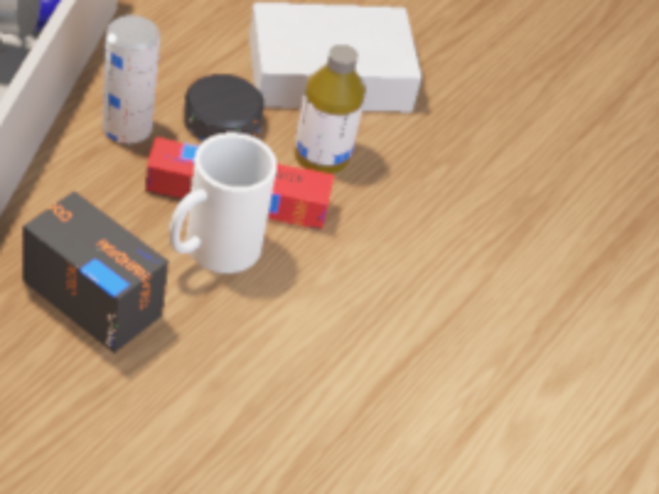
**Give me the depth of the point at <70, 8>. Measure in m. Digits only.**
1.46

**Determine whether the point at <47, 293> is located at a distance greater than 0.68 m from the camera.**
yes

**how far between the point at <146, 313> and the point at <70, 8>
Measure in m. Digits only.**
0.35

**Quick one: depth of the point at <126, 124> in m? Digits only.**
1.48

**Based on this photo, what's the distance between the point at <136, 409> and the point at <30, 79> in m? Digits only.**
0.35

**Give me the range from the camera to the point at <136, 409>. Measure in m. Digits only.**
1.28

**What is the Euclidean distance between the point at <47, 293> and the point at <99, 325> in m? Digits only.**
0.07

